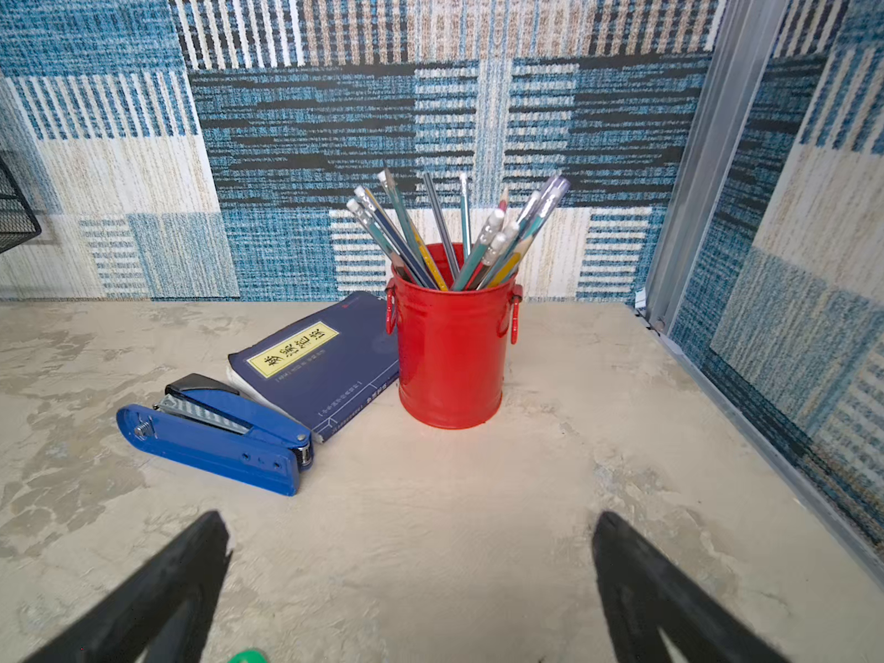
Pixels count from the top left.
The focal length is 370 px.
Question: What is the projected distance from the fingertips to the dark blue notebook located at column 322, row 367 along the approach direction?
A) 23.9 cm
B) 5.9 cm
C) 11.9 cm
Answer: A

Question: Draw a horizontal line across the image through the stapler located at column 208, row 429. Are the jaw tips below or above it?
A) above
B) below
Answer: B

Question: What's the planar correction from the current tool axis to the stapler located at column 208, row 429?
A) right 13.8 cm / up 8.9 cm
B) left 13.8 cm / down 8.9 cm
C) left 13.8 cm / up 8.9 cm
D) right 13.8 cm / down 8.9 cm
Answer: B

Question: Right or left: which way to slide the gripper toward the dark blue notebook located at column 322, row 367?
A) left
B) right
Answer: A

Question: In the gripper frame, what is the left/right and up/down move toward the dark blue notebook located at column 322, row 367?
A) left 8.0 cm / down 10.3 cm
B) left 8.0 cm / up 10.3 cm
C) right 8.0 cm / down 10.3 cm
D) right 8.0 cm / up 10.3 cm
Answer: A

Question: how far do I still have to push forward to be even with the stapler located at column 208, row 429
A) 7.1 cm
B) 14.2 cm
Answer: B

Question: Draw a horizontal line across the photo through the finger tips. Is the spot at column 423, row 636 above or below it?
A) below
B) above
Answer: A

